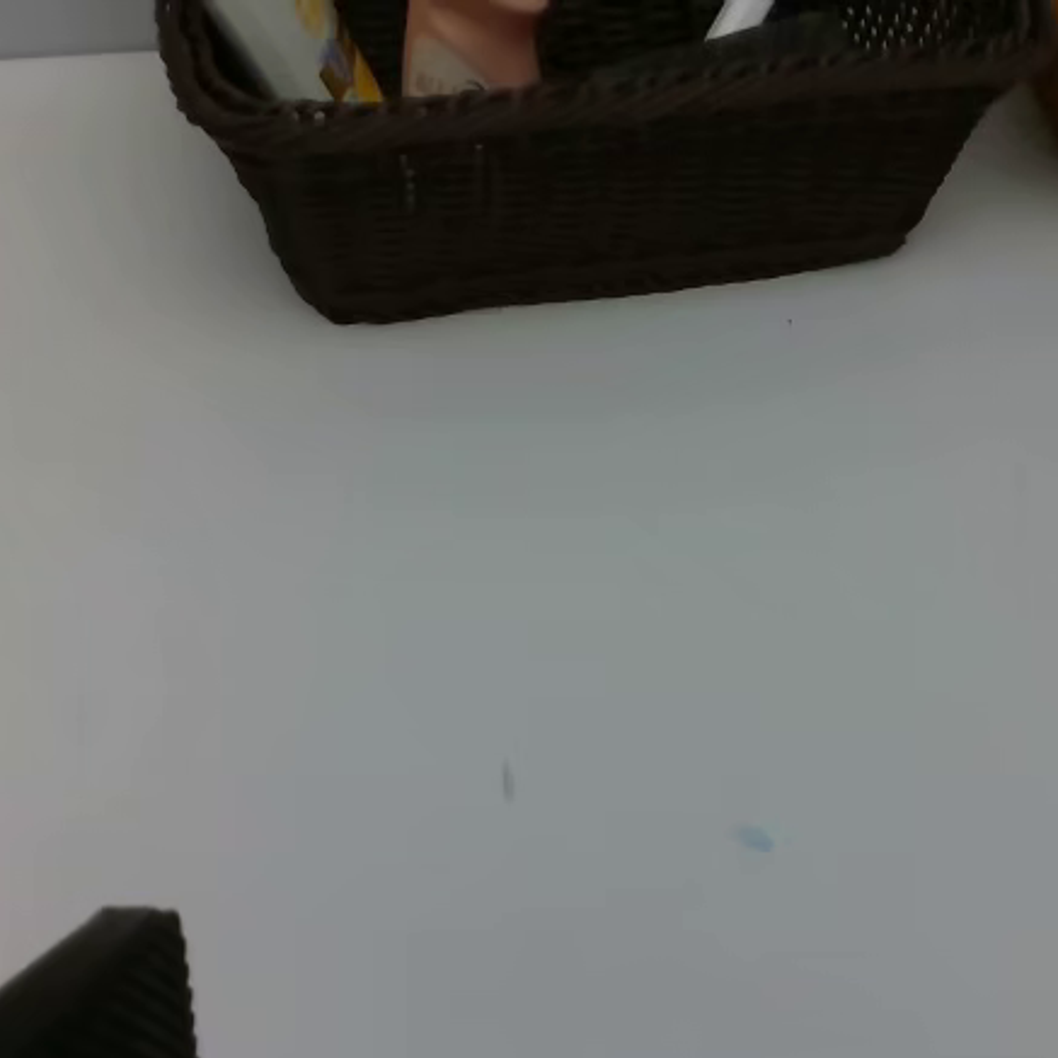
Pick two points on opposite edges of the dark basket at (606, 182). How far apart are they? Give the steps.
True span ≈ 19.8 cm
Opposite edges: (231, 161), (952, 161)
Apparent span = 952 − 231 = 721 px
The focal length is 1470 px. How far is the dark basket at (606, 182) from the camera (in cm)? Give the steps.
Distance from the camera = focal length × true span ÷ apparent span = 1470 × 19.8 ÷ 721 = 40.4 cm
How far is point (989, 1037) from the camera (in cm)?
30.2
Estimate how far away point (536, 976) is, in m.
0.305
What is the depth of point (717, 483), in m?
0.400
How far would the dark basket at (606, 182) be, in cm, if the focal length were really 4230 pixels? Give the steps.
Distance from the camera = focal length × true span ÷ apparent span = 4230 × 19.8 ÷ 721 = 116.2 cm
